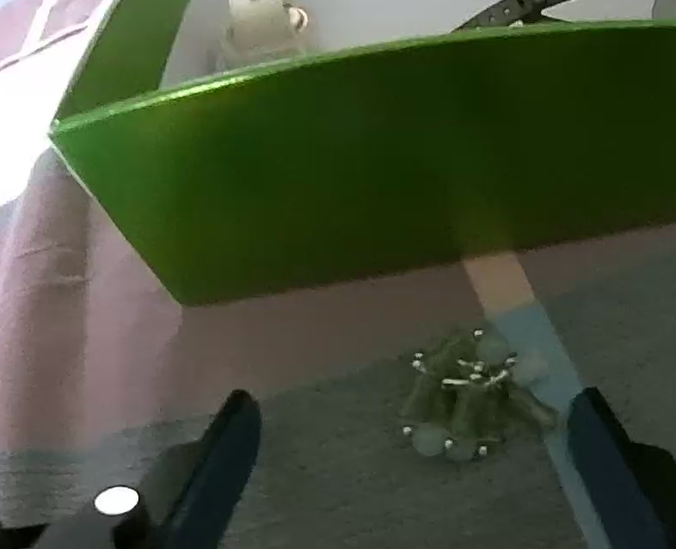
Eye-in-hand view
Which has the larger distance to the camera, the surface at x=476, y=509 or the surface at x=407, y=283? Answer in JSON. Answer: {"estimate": "surface at x=407, y=283"}
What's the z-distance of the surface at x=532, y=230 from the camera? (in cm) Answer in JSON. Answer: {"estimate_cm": 13.8}
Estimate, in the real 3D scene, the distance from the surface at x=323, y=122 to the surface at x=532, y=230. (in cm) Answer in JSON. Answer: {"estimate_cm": 7.0}
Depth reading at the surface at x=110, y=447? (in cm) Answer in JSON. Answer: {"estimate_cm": 13.6}
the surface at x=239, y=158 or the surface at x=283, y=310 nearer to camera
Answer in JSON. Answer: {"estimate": "surface at x=239, y=158"}
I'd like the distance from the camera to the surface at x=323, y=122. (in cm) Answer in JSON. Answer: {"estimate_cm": 10.1}
